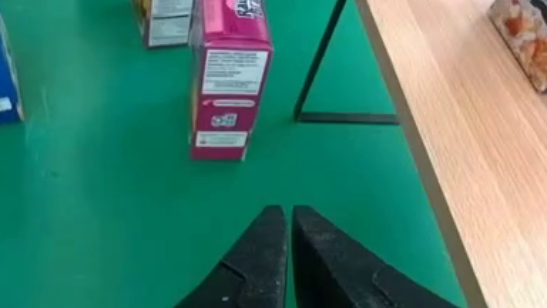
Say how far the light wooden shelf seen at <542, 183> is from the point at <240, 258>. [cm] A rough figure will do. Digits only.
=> 20
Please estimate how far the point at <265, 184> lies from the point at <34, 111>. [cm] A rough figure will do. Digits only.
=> 19
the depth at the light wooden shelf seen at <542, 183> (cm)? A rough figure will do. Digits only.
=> 23
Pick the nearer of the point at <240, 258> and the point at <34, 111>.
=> point at <240, 258>
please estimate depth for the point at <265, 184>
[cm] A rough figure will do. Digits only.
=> 37
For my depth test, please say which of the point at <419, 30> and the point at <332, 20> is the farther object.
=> point at <332, 20>
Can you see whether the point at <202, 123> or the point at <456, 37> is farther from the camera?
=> point at <202, 123>
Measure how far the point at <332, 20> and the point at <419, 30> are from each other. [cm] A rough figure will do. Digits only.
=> 7
